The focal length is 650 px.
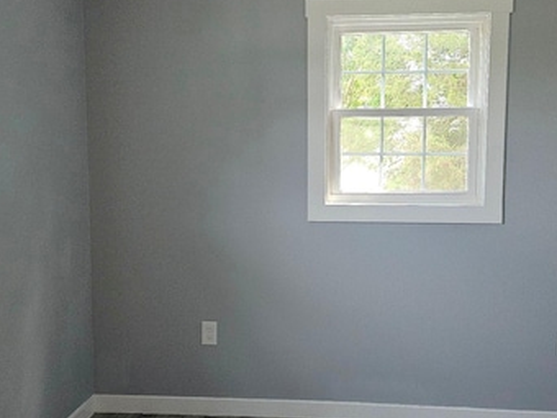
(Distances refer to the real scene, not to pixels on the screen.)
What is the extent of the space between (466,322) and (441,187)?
0.70m

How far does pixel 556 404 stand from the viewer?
332cm

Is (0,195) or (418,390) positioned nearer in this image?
(0,195)

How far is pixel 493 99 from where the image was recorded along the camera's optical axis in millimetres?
3192

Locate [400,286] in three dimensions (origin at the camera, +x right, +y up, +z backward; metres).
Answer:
(0.63, -0.40, -3.37)

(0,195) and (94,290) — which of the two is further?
(94,290)

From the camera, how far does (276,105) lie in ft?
11.0

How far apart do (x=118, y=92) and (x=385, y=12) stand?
4.71ft

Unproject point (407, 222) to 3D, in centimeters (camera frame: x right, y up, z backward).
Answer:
(66, -7, -332)

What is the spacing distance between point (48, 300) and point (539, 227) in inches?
95.3

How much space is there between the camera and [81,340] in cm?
344

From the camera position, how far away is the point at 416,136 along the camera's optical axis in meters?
3.34

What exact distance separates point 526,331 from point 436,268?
0.56 m

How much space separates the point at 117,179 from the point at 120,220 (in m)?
0.22

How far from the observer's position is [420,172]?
3359mm

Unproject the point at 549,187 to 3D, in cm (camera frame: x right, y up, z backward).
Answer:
(134, 11, -321)

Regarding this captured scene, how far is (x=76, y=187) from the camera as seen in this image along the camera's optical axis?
335cm

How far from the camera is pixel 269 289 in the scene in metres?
3.46

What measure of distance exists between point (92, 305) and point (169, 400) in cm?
67

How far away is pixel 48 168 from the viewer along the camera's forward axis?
120 inches

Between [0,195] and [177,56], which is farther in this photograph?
[177,56]
